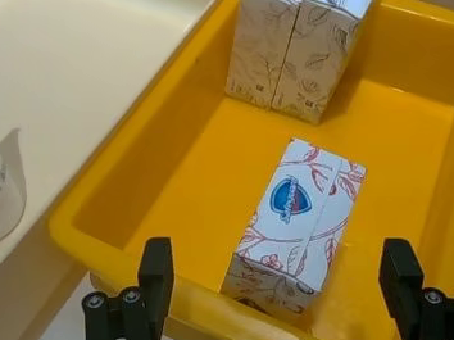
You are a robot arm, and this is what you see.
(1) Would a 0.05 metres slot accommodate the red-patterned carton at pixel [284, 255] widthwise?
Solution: yep
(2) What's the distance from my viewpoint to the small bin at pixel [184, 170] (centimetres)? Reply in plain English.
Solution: The small bin at pixel [184, 170] is at a depth of 33.1 centimetres.
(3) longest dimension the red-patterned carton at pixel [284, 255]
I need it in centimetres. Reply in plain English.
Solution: The true length of the red-patterned carton at pixel [284, 255], not its pixel size, is 7.1 centimetres.
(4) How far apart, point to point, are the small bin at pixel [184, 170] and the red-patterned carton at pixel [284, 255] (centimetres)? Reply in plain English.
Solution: Taking depth into account, the small bin at pixel [184, 170] and the red-patterned carton at pixel [284, 255] are 15.8 centimetres apart.
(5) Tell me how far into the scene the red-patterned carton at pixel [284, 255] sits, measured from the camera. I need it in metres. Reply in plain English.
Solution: In camera coordinates, the red-patterned carton at pixel [284, 255] has a depth of 0.185 metres.
